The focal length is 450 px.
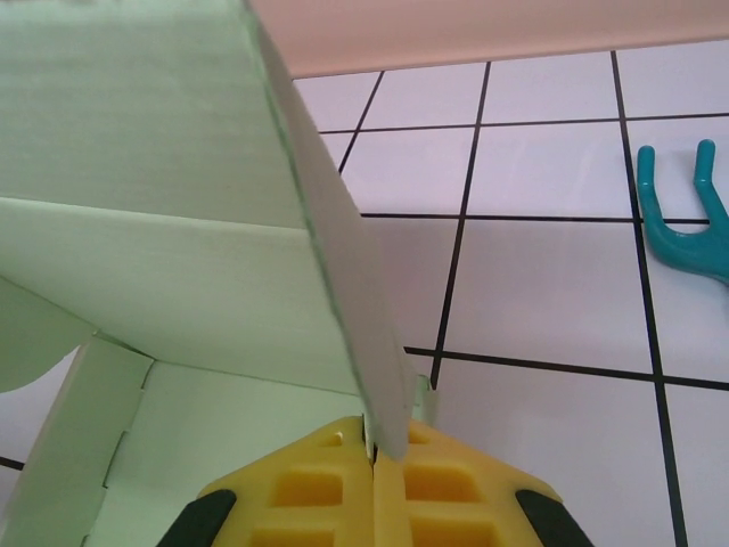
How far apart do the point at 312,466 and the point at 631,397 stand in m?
0.181

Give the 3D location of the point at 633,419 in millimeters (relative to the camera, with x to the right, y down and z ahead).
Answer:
(116, 61, 192)

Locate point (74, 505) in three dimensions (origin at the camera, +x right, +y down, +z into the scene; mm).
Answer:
(-130, 102, 201)

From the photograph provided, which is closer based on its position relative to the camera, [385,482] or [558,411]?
[385,482]

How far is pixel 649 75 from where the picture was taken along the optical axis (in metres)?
0.337

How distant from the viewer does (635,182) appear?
27.5 cm

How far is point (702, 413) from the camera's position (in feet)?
0.615

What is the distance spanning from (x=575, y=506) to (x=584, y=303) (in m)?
0.099

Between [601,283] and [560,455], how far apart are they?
0.096 meters

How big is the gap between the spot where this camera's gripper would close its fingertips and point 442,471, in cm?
2.5

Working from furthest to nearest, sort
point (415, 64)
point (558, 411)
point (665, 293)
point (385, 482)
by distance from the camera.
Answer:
point (415, 64)
point (665, 293)
point (558, 411)
point (385, 482)

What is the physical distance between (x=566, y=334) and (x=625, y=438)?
54 mm

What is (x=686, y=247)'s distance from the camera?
231 millimetres

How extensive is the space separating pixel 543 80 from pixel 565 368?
0.259 meters

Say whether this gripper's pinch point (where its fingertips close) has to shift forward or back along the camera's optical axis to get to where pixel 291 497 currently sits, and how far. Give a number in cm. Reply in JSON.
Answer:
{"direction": "back", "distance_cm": 2.3}

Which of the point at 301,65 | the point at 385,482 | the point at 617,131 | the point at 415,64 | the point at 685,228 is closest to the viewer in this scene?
the point at 385,482

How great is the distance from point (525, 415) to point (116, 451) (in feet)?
0.638

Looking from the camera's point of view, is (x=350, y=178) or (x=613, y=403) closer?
(x=613, y=403)

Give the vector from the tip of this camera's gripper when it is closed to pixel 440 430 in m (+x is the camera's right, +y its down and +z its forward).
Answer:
(0.033, 0.036, 0.115)

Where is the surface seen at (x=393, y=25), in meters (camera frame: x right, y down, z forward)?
(0.029, -0.246, 0.435)

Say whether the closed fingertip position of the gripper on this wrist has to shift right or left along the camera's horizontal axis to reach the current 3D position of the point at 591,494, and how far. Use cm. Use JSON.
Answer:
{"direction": "right", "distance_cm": 8.9}

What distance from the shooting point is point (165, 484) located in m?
0.206

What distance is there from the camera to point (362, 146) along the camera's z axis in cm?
36.4

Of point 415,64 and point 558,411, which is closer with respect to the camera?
point 558,411

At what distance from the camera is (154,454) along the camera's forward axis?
0.209m

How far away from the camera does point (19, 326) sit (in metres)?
0.169

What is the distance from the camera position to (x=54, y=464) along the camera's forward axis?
194mm
